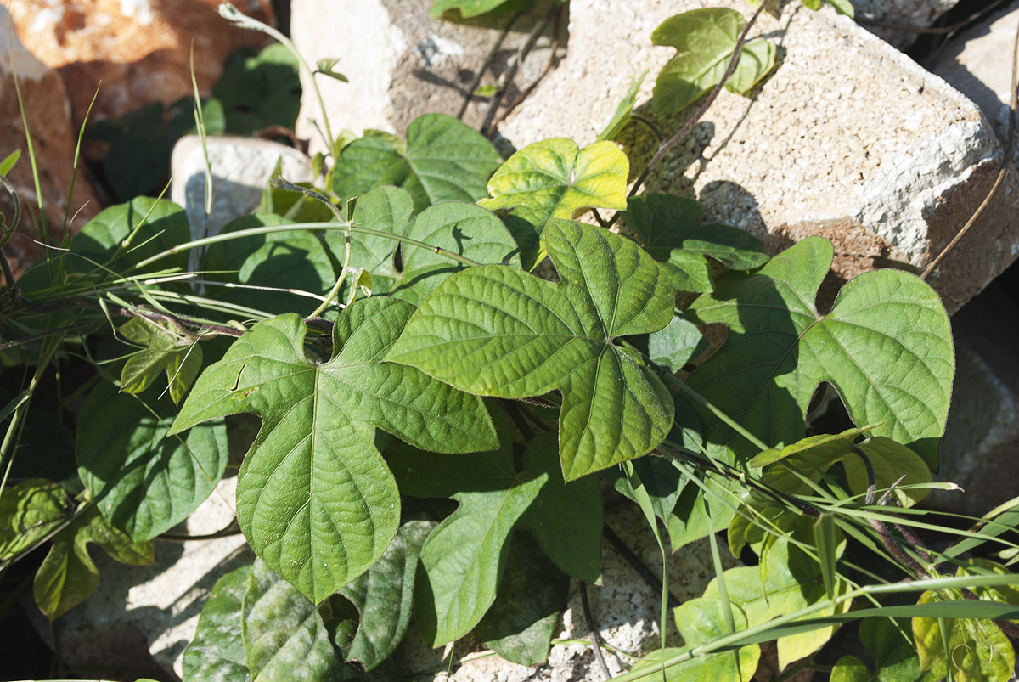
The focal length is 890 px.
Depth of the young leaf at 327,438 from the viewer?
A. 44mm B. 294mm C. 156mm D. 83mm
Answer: B
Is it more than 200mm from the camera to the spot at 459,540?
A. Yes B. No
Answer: A
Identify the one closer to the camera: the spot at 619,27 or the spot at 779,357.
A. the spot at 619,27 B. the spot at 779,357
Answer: B
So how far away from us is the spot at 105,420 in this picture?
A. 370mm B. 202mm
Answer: A
